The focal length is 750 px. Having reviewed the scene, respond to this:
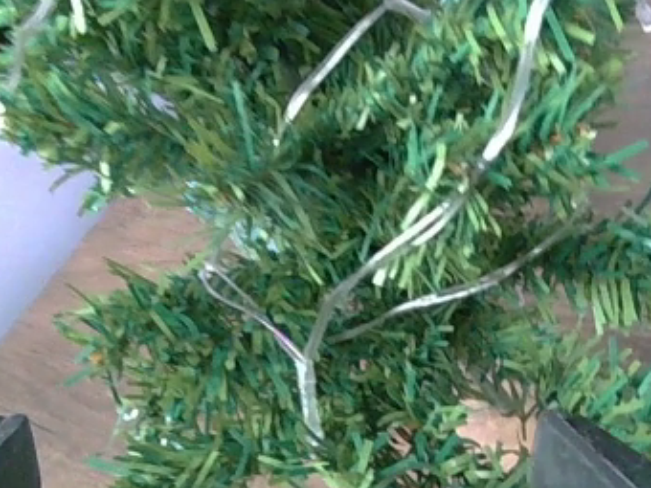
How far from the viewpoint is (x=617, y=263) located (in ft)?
0.64

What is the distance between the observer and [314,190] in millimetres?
193

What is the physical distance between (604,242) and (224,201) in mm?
100

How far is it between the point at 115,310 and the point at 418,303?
0.09m

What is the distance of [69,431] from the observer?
607 millimetres

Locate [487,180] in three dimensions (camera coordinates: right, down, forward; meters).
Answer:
(0.035, -0.014, 0.165)

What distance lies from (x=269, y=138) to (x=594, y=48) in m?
0.08

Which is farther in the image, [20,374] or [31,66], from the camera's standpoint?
[20,374]

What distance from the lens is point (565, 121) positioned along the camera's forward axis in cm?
16.2

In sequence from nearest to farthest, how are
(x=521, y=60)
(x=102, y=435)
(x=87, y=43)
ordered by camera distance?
1. (x=521, y=60)
2. (x=87, y=43)
3. (x=102, y=435)

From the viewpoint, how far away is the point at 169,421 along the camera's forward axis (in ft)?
0.73

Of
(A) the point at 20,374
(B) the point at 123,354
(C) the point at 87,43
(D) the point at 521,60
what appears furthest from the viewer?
(A) the point at 20,374

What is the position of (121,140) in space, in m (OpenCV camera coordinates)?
(-0.051, -0.026, 0.182)

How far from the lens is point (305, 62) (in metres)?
0.21

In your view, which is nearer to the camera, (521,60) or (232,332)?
(521,60)

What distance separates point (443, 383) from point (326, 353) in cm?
3.5

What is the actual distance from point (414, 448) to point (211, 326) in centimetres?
6.4

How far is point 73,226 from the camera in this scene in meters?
0.89

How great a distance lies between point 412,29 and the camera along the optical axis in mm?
196

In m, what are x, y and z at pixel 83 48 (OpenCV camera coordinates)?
(-0.058, -0.047, 0.174)

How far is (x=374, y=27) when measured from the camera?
206mm

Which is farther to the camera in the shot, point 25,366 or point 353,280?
point 25,366

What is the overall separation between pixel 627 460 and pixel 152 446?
163 mm
